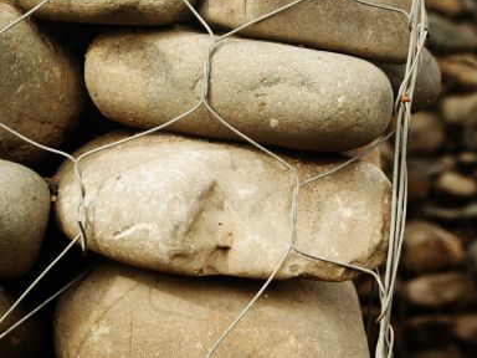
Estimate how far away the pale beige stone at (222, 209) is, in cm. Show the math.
Endpoints: (56, 183), (389, 228)
True span ~ 13.1 cm
Apparent span = sqrt((389 - 56)**2 + (228 - 183)**2) = 336 px
Focal length ~ 1450 px
Depth = focal length * true span / apparent span = 1450 * 13.1 / 336 = 56.5 cm
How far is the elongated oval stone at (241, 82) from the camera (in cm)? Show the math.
Endpoints: (85, 67), (392, 111)
True span ~ 12.2 cm
Apparent span = sqrt((392 - 85)**2 + (111 - 67)**2) = 310 px
Depth = focal length * true span / apparent span = 1450 * 12.2 / 310 = 57.1 cm
